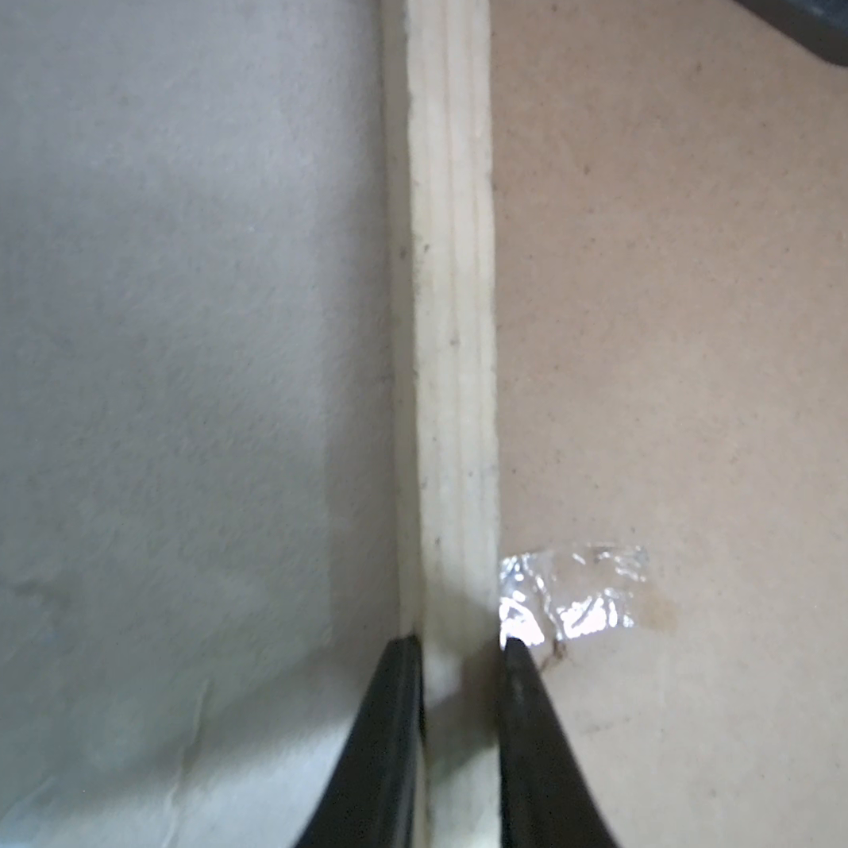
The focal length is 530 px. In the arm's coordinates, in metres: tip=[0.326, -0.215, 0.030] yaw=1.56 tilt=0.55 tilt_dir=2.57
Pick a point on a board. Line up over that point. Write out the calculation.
Board: at (455, 400)
Going straight down, the gripper lands at: (453, 672)
Offset right in the image ≈ -0.001 m
Offset up in the image ≈ 0.045 m
Image right, in the arm's axes = (cos(yaw), sin(yaw)) = (cos(1.56), sin(1.56)) = (0.011, 1.000)
Image up, in the arm's axes = (-sin(yaw), cos(yaw)) = (-1.000, 0.011)
Move = offset right × image right + offset up × image up = -0.001 × (0.011, 1.000) + 0.045 × (-1.000, 0.011) = (-0.045, -0.001) m
Target = tip + move = (0.326, -0.215) + (-0.045, -0.001) = (0.281, -0.216) m
Length of the move = √((-0.045)² + (-0.001)²) = 0.045 m
Lined up before the move (within 0.02 m)? 0.045 ≥ 0.02, so no
